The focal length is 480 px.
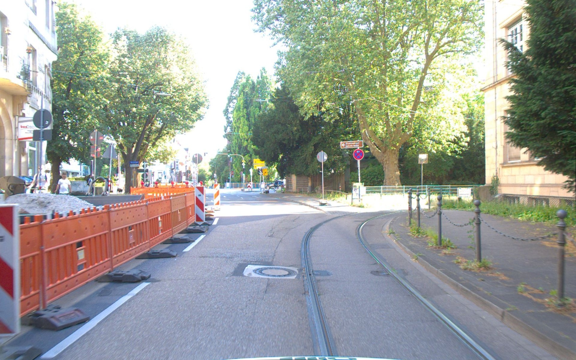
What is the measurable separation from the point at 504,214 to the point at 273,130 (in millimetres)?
31109

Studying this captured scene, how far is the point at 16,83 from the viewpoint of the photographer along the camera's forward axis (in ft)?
59.9

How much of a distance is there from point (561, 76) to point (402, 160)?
35425mm

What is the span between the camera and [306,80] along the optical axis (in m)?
33.2

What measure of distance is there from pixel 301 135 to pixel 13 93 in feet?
89.5

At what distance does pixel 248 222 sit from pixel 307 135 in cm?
2786

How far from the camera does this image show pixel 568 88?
9.24 metres

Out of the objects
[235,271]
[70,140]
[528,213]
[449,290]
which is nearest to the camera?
[449,290]

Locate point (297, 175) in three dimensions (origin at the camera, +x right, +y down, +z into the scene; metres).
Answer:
(0.51, -0.16, 48.30)

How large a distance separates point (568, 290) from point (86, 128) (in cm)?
3998

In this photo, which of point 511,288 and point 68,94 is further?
point 68,94

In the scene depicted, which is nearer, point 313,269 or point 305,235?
point 313,269

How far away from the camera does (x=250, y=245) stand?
11.6 meters

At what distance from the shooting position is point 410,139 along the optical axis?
42.3 metres

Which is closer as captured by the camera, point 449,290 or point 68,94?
point 449,290

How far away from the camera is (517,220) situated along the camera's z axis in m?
15.9

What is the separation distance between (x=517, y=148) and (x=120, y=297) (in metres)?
8.39

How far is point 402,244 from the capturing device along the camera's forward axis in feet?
37.0

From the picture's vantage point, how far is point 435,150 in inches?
1567

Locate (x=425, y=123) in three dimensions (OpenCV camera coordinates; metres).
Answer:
(10.22, -3.93, 37.32)

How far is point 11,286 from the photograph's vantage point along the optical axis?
3989 mm

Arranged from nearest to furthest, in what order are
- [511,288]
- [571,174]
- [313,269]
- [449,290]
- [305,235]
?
[511,288] → [449,290] → [313,269] → [571,174] → [305,235]

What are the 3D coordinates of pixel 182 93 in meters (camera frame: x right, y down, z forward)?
(-10.72, -7.77, 47.01)
